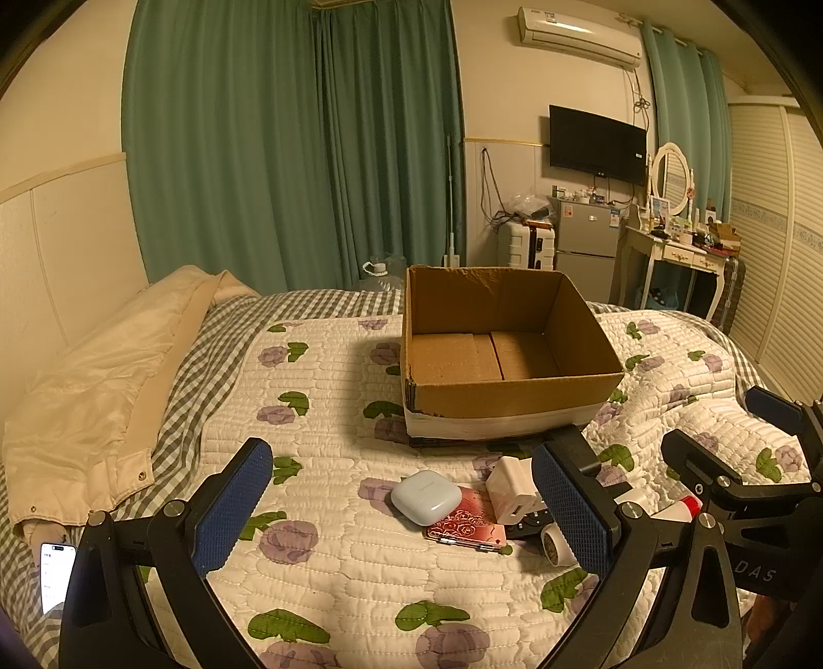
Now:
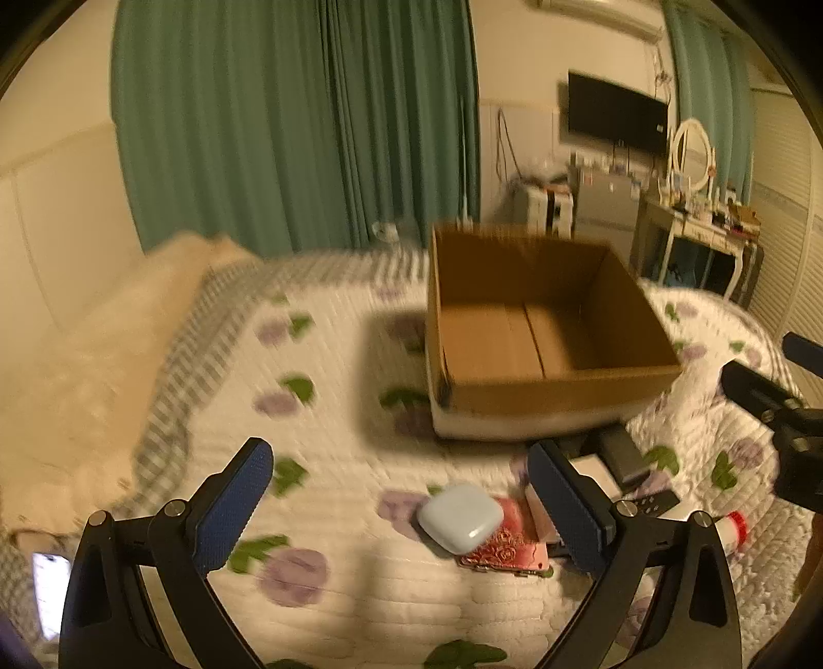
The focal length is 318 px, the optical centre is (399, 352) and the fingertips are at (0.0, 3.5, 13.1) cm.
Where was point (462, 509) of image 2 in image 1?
[426, 489]
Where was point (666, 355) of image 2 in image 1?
[612, 364]
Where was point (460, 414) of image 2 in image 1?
[426, 417]
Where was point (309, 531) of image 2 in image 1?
[303, 508]
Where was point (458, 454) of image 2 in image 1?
[428, 454]
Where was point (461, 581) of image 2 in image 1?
[427, 550]
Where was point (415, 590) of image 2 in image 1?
[388, 554]
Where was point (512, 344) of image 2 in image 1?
[477, 362]
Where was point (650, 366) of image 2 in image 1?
[600, 375]
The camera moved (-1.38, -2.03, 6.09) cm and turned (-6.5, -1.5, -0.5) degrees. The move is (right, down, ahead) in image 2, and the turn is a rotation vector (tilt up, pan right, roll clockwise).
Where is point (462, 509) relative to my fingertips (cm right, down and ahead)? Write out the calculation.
Match in image 1: (426, 489)
Lens distortion: too large to triangulate
Estimated depth ≈ 18.4 cm
Right of the camera ≈ 4.0 cm
Down from the camera ≈ 10.1 cm
From the fingertips = (right, down, depth) − fingertips = (4.0, 10.1, 18.4) − (0.0, 3.5, 13.1) = (4.0, 6.6, 5.3) cm
Between the fingers? no
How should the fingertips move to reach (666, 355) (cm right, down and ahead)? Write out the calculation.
Match in image 1: (612, 364)
Lens distortion: too large to triangulate
Estimated depth ≈ 21.5 cm
Right of the camera ≈ 24.5 cm
Down from the camera ≈ 0.2 cm
From the fingertips = (right, down, depth) − fingertips = (24.5, 0.2, 21.5) − (0.0, 3.5, 13.1) = (24.5, -3.3, 8.4) cm
Between the fingers? no
